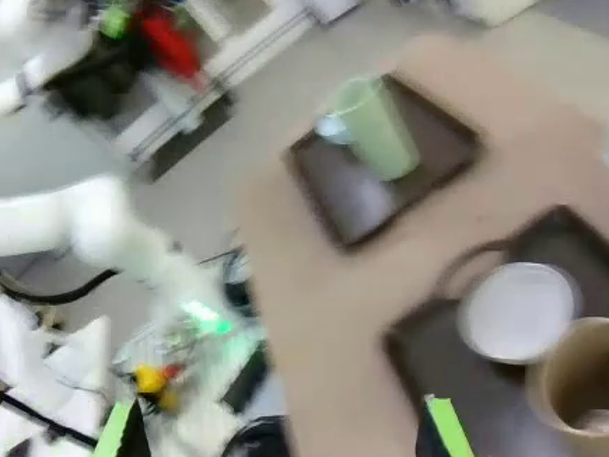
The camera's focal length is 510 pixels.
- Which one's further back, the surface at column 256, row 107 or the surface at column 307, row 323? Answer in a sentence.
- The surface at column 256, row 107 is more distant.
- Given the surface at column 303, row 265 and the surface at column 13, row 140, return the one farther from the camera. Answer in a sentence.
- The surface at column 13, row 140, it's more distant.
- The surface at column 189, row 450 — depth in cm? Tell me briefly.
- Roughly 89 cm.
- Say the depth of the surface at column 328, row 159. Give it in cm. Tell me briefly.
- Estimated at 99 cm.
